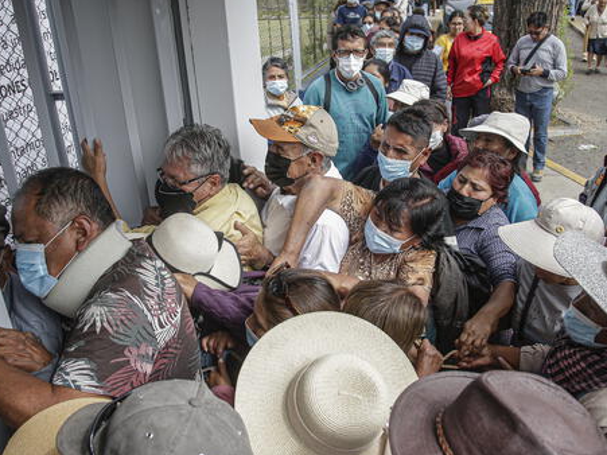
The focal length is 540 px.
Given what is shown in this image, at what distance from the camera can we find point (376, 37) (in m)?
6.04

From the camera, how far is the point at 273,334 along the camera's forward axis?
1.72 m

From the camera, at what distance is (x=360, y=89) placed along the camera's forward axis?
4.11 metres

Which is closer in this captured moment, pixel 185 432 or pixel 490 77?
pixel 185 432

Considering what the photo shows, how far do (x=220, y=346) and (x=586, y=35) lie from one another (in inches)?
543

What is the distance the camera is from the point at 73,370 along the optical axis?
159cm

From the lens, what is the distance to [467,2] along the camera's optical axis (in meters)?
15.0

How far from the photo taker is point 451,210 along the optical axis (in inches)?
110

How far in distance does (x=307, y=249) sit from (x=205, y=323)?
0.59 metres

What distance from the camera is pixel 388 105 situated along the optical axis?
468 centimetres

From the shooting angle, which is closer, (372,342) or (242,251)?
(372,342)

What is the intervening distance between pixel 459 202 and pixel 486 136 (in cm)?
78

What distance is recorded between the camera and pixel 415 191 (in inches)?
93.1

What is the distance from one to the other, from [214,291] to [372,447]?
962mm

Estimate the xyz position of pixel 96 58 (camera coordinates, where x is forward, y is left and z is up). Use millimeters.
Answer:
(2902, 1104, 902)

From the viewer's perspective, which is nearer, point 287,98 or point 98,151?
point 98,151

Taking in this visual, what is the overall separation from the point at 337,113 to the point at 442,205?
1.87 m

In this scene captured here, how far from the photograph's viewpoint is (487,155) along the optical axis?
2.83 metres

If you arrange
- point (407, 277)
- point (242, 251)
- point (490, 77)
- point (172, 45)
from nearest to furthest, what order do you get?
point (407, 277)
point (242, 251)
point (172, 45)
point (490, 77)

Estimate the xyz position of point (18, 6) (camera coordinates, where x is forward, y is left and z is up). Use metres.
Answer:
(2.53, 1.32, 1.03)

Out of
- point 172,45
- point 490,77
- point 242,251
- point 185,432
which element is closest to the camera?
point 185,432

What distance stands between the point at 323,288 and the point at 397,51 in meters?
4.71

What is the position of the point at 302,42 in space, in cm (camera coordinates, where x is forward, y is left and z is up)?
(888, 2, 308)
